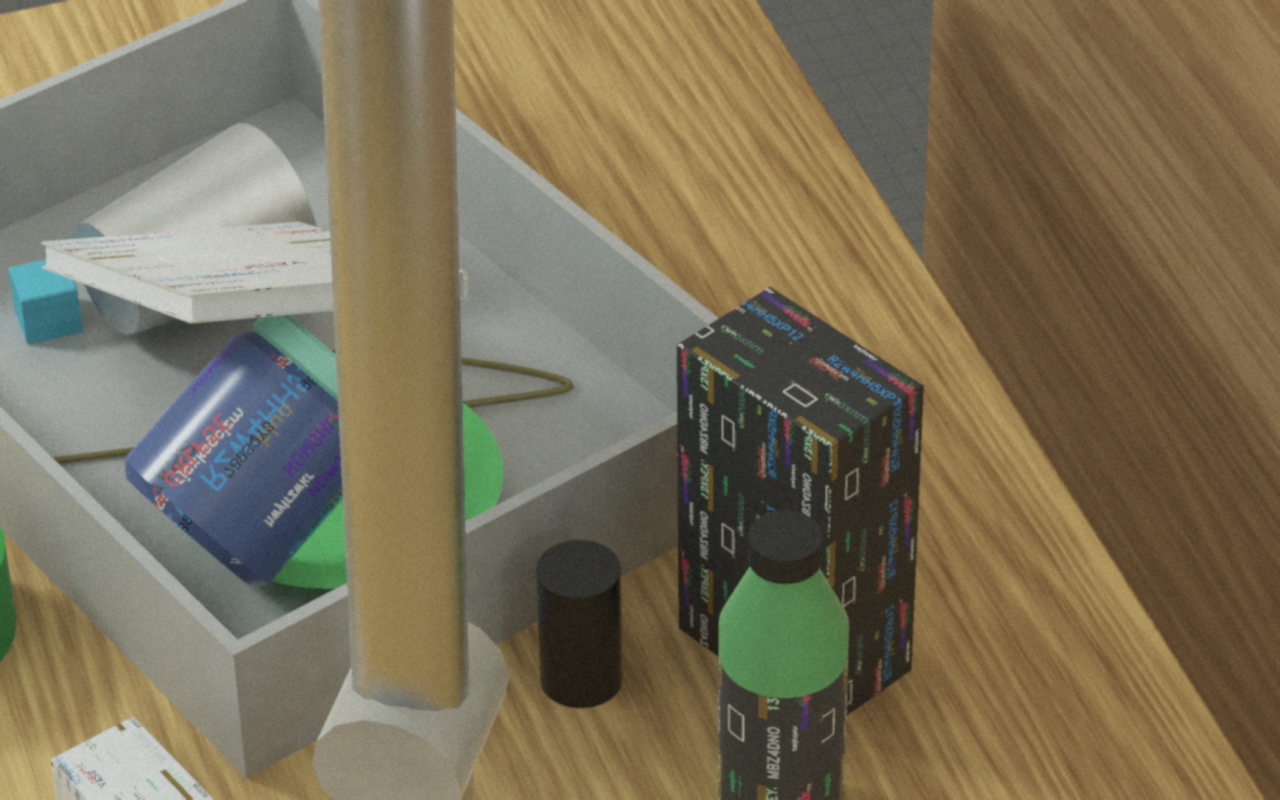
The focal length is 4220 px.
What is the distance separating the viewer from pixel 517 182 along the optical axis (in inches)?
80.49

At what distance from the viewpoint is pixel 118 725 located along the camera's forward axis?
5.933 feet

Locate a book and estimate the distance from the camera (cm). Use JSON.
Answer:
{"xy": [209, 270], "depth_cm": 187.9}

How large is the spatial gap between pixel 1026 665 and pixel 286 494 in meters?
0.338

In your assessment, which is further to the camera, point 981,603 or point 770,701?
point 981,603

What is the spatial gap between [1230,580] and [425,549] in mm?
767

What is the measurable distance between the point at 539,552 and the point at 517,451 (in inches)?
4.67

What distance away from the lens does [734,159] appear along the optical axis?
2.167 meters

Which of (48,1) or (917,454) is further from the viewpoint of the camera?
(48,1)

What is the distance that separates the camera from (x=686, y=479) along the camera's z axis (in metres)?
1.840

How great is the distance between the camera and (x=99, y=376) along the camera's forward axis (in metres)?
2.038

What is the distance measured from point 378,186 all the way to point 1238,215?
2.491 ft

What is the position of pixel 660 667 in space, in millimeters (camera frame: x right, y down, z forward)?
(9, 120, 1887)

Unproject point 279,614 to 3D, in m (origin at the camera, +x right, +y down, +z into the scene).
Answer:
(-0.163, 0.097, 1.911)

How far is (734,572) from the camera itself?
184.6 cm

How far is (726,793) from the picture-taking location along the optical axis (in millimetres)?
1791

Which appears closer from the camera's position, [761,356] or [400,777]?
[400,777]

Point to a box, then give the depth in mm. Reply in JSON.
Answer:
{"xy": [805, 454], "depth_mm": 1760}

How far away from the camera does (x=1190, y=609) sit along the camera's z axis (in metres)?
2.320
